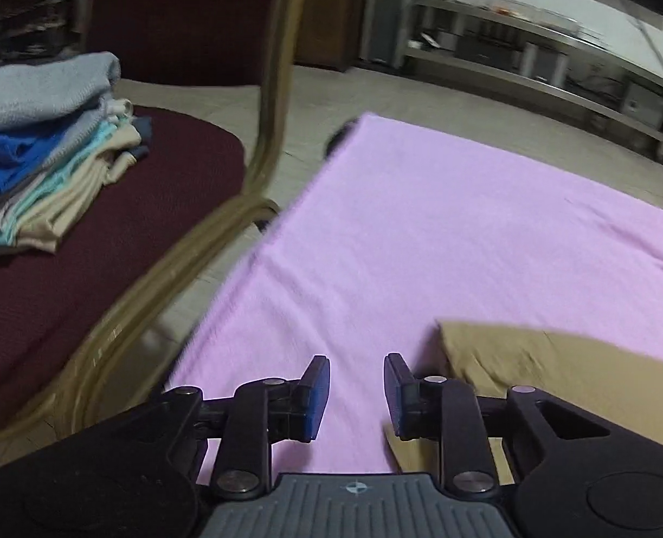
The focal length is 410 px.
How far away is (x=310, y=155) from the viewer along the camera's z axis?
129.8 centimetres

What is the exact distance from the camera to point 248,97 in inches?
67.16

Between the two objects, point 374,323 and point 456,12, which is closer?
point 374,323

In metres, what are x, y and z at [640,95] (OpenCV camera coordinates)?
(1.743, -1.002, 1.641)

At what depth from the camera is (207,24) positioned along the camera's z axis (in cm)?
38.3

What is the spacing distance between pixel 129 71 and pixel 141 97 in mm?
1581

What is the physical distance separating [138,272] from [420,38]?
2286 millimetres

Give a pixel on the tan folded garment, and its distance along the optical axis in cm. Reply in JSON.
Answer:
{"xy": [601, 373], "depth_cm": 20.1}

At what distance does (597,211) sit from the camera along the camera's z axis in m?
0.42

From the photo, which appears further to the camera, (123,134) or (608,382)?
(123,134)

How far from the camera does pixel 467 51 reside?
1967 millimetres

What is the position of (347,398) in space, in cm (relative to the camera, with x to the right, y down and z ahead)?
(0.9, 7.7, 23.2)

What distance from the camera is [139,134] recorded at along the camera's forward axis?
32.4cm

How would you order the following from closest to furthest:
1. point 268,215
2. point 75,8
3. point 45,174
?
point 45,174 < point 268,215 < point 75,8

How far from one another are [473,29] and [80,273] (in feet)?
7.84

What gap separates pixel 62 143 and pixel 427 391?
0.999 ft

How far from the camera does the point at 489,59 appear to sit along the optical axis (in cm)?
193.0

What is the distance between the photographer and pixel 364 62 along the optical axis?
2190 millimetres
